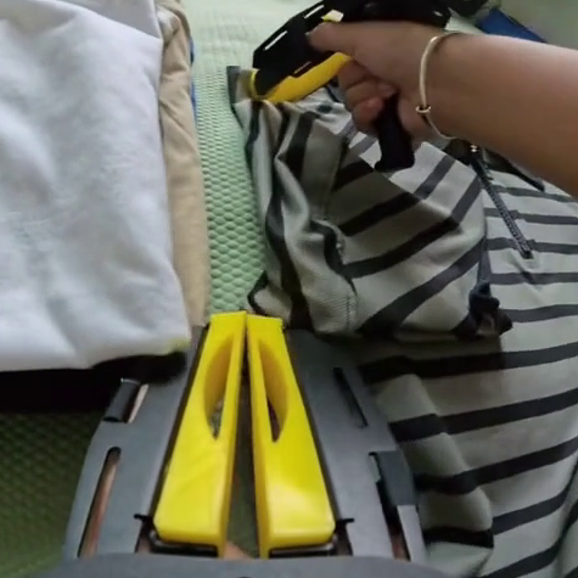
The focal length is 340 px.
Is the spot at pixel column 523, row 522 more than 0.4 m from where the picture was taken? Nope.
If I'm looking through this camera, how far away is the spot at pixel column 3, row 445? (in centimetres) 14.1 cm.
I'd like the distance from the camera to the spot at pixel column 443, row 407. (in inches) 8.2 in.
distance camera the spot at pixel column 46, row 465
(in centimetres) 14.6 cm.
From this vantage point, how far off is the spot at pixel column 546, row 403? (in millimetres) 222 mm.
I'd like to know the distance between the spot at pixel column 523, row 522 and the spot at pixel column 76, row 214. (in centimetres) 33.5 cm.
